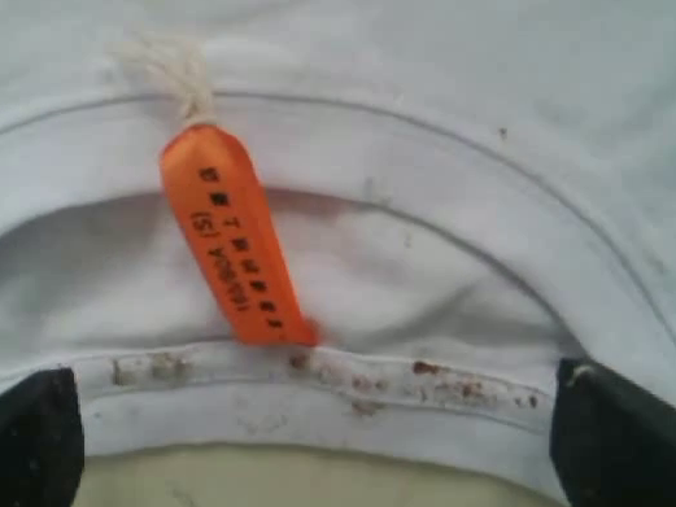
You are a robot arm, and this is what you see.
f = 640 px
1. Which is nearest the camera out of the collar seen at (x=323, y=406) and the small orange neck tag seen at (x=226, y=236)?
small orange neck tag
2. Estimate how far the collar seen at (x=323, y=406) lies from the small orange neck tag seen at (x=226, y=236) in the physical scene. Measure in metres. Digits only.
0.051
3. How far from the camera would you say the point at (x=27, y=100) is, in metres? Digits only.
0.126
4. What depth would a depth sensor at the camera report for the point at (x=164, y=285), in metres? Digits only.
0.139
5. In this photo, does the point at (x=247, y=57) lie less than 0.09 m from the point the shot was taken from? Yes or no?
no
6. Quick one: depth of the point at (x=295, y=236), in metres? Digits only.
0.134
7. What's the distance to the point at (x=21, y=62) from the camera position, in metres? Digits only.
0.124
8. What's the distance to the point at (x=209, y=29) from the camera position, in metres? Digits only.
0.121
